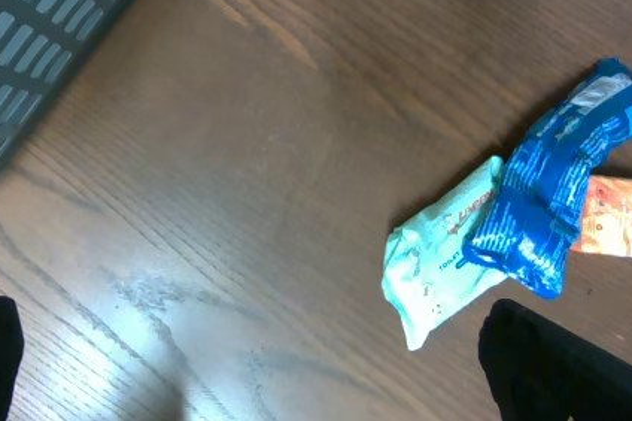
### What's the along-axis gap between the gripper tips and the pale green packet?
approximately 18.4 centimeters

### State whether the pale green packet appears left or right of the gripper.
right

